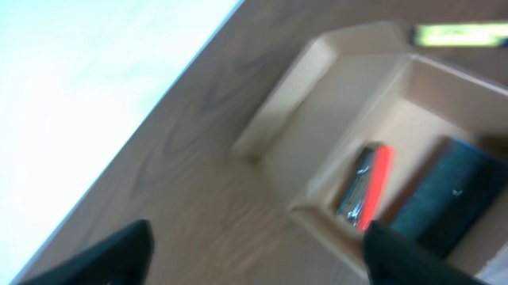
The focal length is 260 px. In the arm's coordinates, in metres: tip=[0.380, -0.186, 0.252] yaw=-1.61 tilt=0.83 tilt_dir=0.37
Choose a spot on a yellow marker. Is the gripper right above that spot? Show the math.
Yellow marker: pixel (471, 35)
Where the gripper would land: (328, 225)
Error right in the picture ≈ 0.173 m
Error up in the picture ≈ 0.217 m
Picture right, in the arm's axes = (cos(yaw), sin(yaw)) = (cos(-1.61), sin(-1.61)) = (-0.039, -0.999)
Picture up, in the arm's axes = (-sin(yaw), cos(yaw)) = (0.999, -0.039)
Move = error right * picture right + error up * picture up = 0.173 * (-0.039, -0.999) + 0.217 * (0.999, -0.039) = (0.210, -0.181) m
New position = tip + move = (0.380, -0.186) + (0.210, -0.181) = (0.590, -0.367) m
Length of the move = sqrt(0.210^2 + (-0.181)^2) = 0.277 m
Lined up (within 0.02 m)? 0.277 >= 0.02, so no
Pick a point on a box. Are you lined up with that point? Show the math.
Box: pixel (363, 91)
Where the gripper would land: (328, 225)
Error right in the picture ≈ 0.047 m
Error up in the picture ≈ 0.132 m
Picture right, in the arm's axes = (cos(yaw), sin(yaw)) = (cos(-1.61), sin(-1.61)) = (-0.039, -0.999)
Picture up, in the arm's axes = (-sin(yaw), cos(yaw)) = (0.999, -0.039)
Move = error right * picture right + error up * picture up = 0.047 * (-0.039, -0.999) + 0.132 * (0.999, -0.039) = (0.130, -0.052) m
New position = tip + move = (0.380, -0.186) + (0.130, -0.052) = (0.510, -0.238) m
Length of the move = sqrt(0.130^2 + (-0.052)^2) = 0.140 m
Lined up (within 0.02 m)? 0.140 >= 0.02, so no
